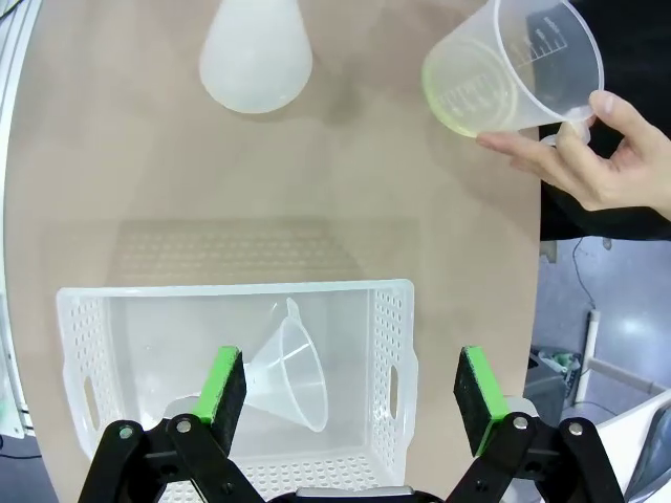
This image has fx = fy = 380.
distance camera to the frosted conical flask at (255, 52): 24 centimeters
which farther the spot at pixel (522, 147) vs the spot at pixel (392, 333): The spot at pixel (392, 333)
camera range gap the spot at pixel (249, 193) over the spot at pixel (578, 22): 15 centimeters
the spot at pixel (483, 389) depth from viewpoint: 11 centimeters
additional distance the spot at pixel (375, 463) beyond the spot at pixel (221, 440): 25 centimeters
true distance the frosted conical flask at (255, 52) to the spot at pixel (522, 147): 20 centimeters
